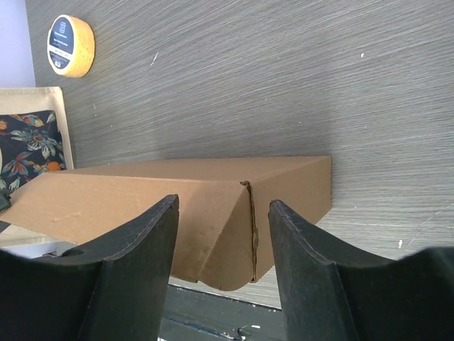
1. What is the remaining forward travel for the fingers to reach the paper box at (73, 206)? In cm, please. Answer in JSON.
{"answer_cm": 3.1}
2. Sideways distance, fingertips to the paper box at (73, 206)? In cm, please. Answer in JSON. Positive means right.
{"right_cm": -11.5}
